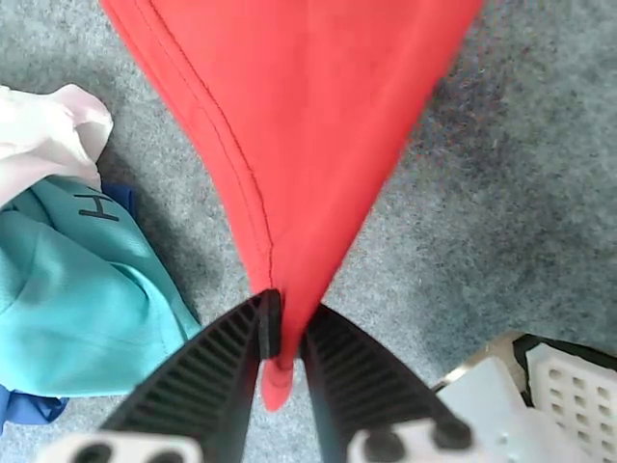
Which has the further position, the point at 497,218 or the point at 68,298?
the point at 497,218

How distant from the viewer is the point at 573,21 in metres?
0.180

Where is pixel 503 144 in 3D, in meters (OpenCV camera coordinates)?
(0.087, -0.039, 0.194)

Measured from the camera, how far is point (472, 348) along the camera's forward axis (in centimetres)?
21.3

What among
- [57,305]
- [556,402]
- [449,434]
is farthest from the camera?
[556,402]

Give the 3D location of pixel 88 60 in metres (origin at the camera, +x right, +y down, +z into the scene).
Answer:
(-0.114, -0.090, 0.228)

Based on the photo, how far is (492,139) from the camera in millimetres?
194

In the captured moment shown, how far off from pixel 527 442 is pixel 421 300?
87 mm

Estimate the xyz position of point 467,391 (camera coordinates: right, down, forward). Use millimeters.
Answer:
(64, 63, 175)

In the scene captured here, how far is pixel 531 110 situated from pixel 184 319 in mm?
192

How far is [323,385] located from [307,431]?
164mm

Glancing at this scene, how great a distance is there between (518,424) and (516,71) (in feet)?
0.462

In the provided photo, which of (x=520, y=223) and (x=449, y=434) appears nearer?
(x=449, y=434)

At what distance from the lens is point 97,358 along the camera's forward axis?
0.196m

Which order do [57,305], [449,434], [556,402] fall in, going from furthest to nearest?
[556,402], [57,305], [449,434]

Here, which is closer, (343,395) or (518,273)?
(343,395)

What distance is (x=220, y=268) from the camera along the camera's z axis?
0.234 meters

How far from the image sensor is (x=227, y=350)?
10.4 centimetres

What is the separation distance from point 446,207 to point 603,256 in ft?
0.233

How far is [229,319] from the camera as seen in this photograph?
0.379 feet

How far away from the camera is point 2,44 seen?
9.32 inches

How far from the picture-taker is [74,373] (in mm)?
186

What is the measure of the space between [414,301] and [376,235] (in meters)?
0.037
